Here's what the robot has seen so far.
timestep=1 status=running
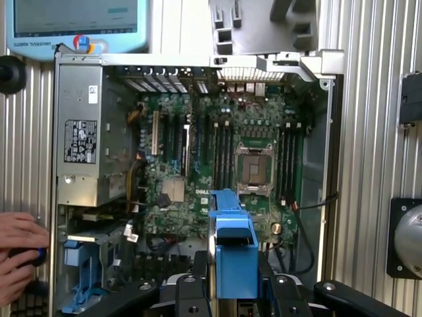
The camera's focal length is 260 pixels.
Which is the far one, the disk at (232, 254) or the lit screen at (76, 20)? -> lit screen
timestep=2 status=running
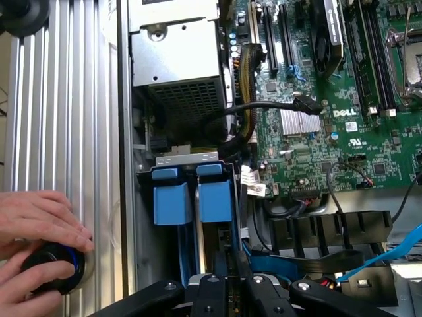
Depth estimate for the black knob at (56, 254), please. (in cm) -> 29.9
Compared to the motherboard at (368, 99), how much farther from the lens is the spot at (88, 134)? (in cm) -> 7.4
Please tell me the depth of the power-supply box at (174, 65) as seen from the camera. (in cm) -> 18.6
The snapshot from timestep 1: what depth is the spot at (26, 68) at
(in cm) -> 56.9
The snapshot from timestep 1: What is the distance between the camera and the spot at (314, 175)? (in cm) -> 42.7
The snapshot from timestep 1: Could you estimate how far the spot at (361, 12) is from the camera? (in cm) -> 50.6
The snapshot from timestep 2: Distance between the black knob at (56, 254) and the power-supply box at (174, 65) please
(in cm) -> 25.9
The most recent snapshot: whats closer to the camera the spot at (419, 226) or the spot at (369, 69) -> spot at (419, 226)
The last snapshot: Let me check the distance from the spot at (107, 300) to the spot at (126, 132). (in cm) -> 26.3
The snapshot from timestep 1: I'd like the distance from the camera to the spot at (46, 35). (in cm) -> 52.4
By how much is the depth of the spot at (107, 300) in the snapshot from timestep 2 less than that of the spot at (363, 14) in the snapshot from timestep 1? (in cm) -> 17.4
